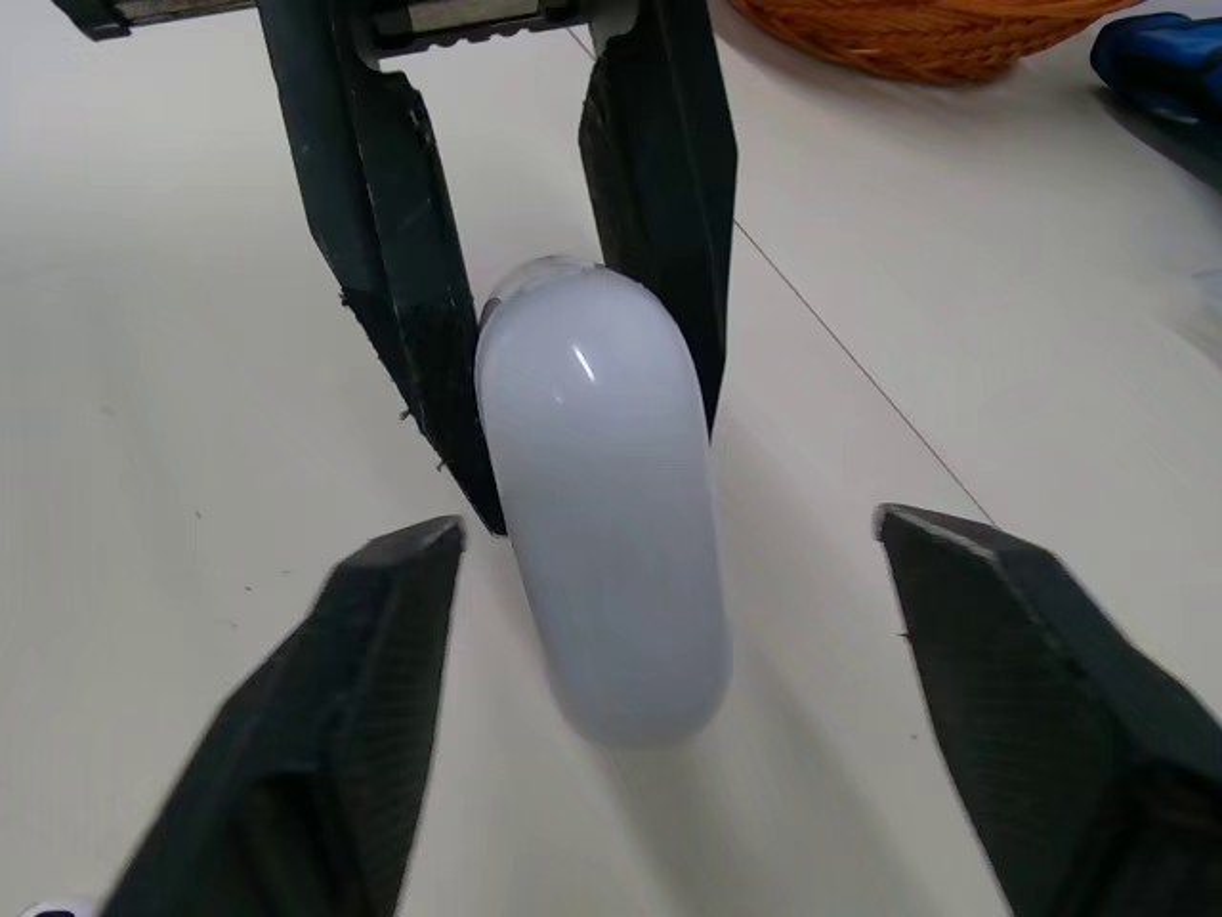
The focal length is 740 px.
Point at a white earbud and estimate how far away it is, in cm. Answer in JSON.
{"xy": [592, 409], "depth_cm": 7.6}
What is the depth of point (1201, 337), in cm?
32.1
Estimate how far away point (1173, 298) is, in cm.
33.5
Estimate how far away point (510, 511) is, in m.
0.087
